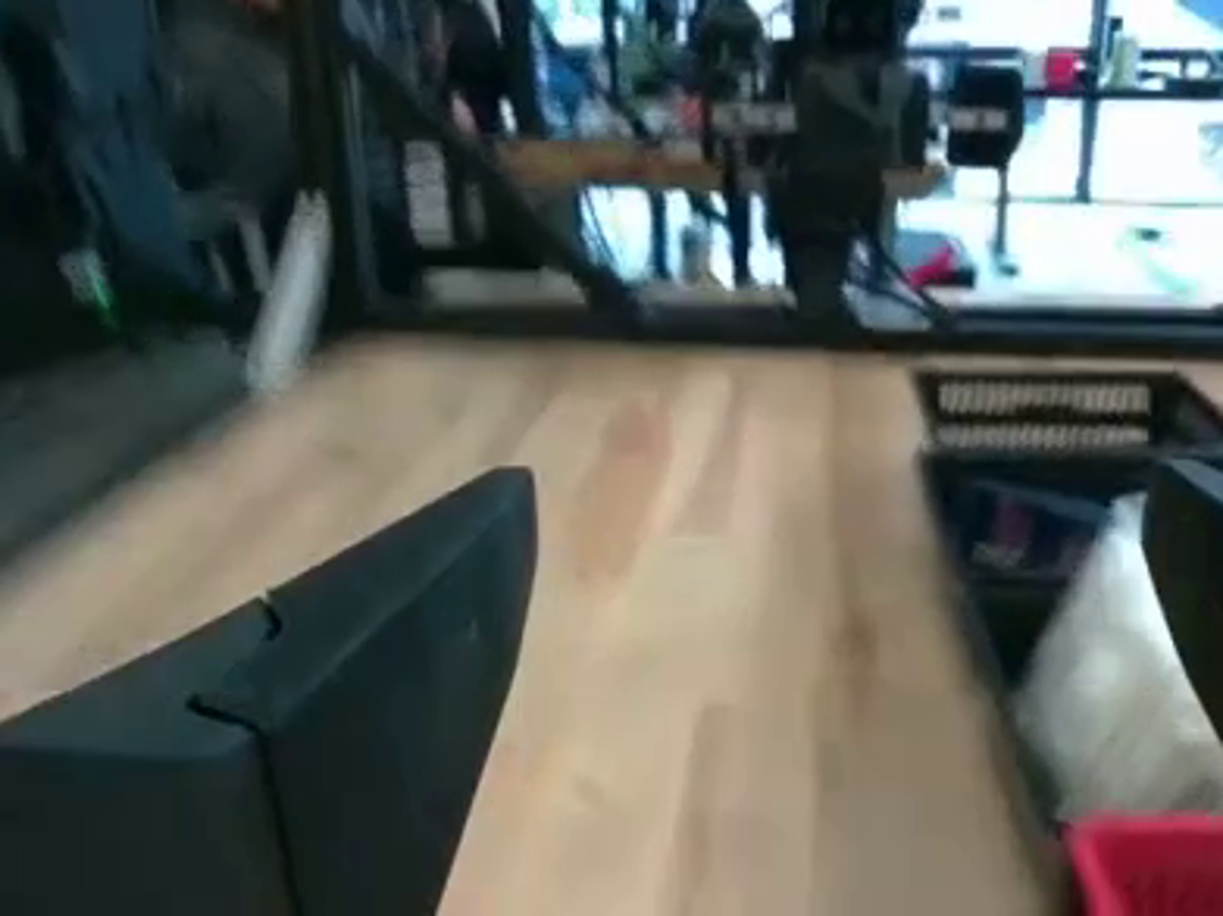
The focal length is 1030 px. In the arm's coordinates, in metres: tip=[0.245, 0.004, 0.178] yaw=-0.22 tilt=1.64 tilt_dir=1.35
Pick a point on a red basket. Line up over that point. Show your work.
Red basket: pixel (1158, 864)
Going straight down, the gripper lands: below the picture
Gap right in the picture ≈ 0.078 m
Gap up in the picture ≈ 0.105 m
Picture right, in the arm's axes = (cos(yaw), sin(yaw)) = (cos(-0.22), sin(-0.22)) = (0.976, -0.218)
Picture up, in the arm's axes = (-sin(yaw), cos(yaw)) = (0.218, 0.976)
Move = gap right * picture right + gap up * picture up = 0.078 * (0.976, -0.218) + 0.105 * (0.218, 0.976) = (0.099, 0.085) m
New position = tip + move = (0.245, 0.004) + (0.099, 0.085) = (0.344, 0.089) m
Distance to move = sqrt(0.099^2 + 0.085^2) = 0.130 m
Lined up already (within 0.02 m)? 0.130 >= 0.02, so no
